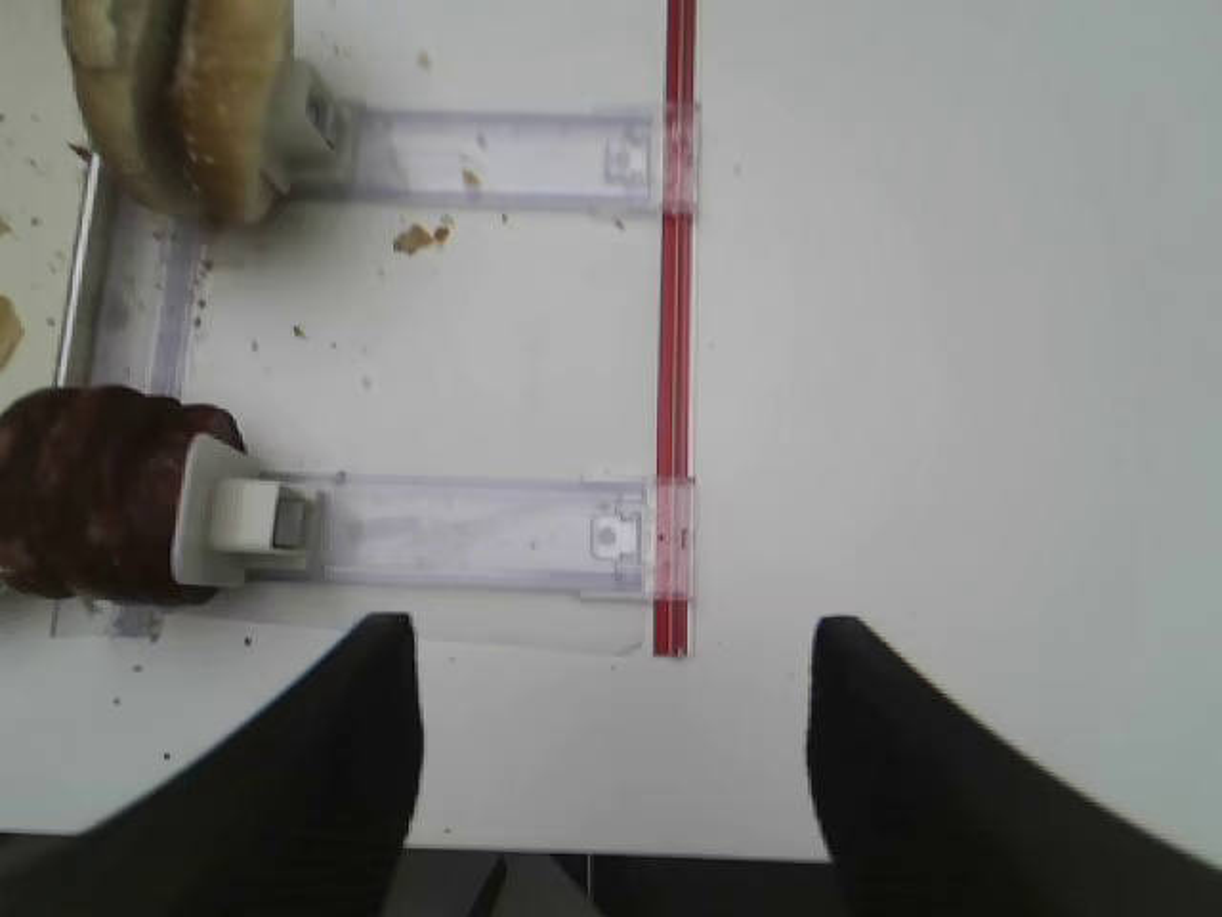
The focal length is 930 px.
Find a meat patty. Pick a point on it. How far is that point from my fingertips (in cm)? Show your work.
Where the fingertips would meet: at (614, 687), depth ≈ 11.9 cm
Meat patty: at (90, 457), depth ≈ 23.5 cm
Forward = object depth - fingertip depth = 23.5 - 11.9 = 11.6 cm
Right of the fingertips ≈ -13.1 cm
Down from the fingertips ≈ -2.6 cm
Total distance = sqrt(forward^2 + right^2 + down^2) = sqrt(11.6^2 + (-13.1)^2 + (-2.6)^2) = 17.7 cm
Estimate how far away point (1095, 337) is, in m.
0.301
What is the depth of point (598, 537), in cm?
28.7
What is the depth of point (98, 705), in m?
0.279
